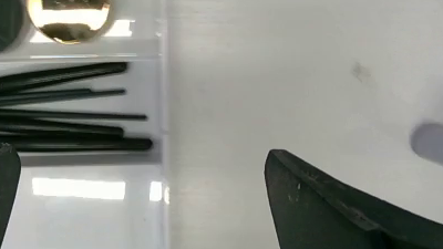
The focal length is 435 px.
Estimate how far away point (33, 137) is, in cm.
34.2
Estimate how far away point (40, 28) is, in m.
0.301
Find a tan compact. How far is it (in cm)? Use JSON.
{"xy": [69, 2], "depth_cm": 29.5}
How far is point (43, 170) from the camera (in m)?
0.357
